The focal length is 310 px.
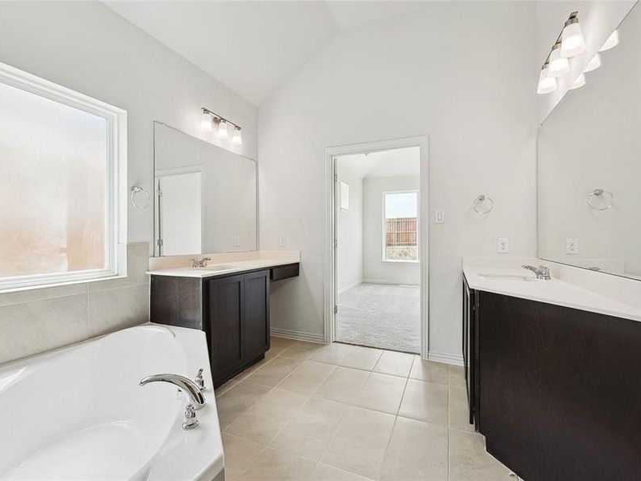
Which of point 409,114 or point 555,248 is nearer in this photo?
point 555,248

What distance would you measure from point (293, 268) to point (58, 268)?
1.97 m

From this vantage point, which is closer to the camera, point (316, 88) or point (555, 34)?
point (555, 34)

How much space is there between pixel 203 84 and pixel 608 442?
3389 mm

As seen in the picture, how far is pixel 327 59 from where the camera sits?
3.21 m

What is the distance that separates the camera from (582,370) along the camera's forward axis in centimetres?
119

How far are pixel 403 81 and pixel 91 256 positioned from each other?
2965 millimetres

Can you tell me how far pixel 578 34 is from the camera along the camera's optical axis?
5.56 feet

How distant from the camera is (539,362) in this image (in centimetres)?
135

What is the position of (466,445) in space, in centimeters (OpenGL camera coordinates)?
(77, -109, -167)

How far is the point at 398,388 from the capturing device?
228cm

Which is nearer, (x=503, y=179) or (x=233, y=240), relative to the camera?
(x=503, y=179)

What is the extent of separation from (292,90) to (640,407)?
3454mm

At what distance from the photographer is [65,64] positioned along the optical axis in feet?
5.62

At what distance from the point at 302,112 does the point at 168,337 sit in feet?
8.55

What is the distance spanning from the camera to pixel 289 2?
2.60 m

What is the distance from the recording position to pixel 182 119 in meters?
2.54

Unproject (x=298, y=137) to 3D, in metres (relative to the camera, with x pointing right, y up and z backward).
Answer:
(-0.25, 1.12, -3.32)

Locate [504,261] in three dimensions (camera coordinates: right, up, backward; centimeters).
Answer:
(150, -17, -259)

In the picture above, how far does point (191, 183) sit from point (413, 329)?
115 inches

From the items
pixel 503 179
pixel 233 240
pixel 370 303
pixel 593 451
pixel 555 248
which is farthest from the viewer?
pixel 370 303

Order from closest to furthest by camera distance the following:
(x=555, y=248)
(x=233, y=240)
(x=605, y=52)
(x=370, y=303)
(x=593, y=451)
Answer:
(x=593, y=451) → (x=605, y=52) → (x=555, y=248) → (x=233, y=240) → (x=370, y=303)

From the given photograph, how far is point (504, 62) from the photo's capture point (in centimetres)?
260
